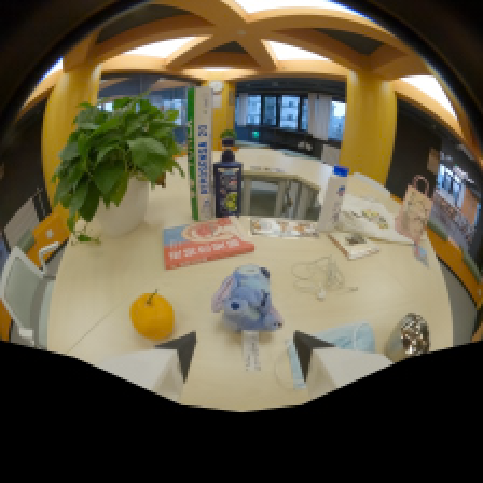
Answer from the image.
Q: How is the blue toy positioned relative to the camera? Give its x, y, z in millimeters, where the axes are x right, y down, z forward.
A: 4, 80, 261
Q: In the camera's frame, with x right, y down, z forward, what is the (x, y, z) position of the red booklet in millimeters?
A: -138, 5, 440
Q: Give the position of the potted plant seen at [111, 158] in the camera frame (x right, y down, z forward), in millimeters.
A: -268, -173, 287
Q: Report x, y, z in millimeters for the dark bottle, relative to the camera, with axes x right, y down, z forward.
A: -37, -182, 472
